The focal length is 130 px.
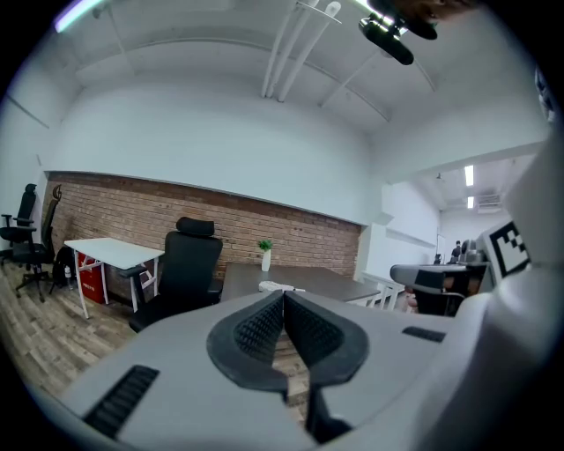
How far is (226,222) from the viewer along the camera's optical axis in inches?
50.49

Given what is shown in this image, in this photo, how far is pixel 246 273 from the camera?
1.016 meters

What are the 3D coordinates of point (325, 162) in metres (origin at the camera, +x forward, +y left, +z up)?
(1.569, -0.564, 0.807)

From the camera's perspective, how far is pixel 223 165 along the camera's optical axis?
1158 mm

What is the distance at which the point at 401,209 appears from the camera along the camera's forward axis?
7.191 feet

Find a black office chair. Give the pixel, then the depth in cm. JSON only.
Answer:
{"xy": [190, 263], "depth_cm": 97.1}

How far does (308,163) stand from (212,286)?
1539mm

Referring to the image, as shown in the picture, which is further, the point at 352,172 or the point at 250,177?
the point at 352,172

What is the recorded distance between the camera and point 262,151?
4.245 feet

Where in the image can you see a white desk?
(115,250)

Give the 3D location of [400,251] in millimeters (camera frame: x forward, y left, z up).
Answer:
(2211, -2489, -555)

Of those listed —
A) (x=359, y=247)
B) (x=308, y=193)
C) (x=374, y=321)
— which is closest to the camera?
(x=374, y=321)

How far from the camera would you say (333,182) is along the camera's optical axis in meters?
1.595

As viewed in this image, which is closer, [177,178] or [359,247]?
[177,178]

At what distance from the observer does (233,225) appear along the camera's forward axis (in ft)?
4.294

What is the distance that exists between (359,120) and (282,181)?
6.530ft

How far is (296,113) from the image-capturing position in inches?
57.61

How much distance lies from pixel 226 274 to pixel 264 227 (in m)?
0.648

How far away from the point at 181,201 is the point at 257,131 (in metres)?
1.099
